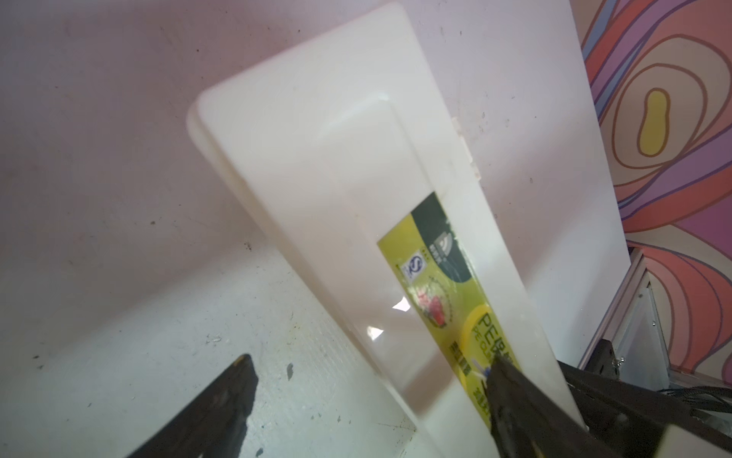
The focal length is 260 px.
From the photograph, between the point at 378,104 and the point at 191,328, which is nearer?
the point at 378,104

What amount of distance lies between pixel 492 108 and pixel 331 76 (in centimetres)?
24.5

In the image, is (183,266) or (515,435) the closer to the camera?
(515,435)

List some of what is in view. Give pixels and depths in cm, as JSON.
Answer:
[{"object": "yellow label", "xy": [432, 269], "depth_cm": 9.8}]

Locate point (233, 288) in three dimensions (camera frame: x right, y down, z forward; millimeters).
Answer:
(-77, 34, 148)

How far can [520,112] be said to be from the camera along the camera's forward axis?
0.290m

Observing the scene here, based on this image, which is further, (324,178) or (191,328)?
(191,328)

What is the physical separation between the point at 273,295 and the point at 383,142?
0.117 metres

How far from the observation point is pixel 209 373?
14.2 centimetres

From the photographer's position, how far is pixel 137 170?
12.8cm

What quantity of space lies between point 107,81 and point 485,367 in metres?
0.217

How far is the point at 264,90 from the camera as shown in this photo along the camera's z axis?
70 millimetres

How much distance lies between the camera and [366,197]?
8.5cm

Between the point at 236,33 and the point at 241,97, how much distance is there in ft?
0.394

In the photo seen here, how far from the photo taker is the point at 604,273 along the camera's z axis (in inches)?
15.32

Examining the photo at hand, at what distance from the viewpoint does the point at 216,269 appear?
0.144 metres

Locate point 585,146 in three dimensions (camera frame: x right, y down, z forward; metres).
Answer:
(0.314, -0.106, 0.366)

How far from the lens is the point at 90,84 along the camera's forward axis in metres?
0.120
